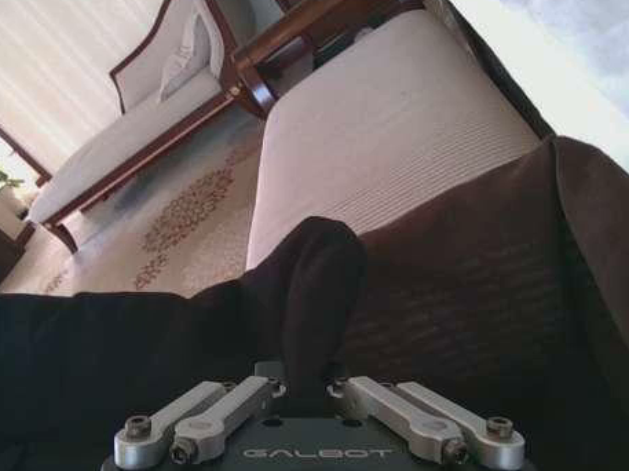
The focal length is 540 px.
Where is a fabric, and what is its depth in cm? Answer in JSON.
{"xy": [399, 120], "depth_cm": 91.3}
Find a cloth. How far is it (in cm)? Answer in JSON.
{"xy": [544, 295], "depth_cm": 30.9}
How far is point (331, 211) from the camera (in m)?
0.841
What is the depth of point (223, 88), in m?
2.737
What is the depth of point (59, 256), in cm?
355.2
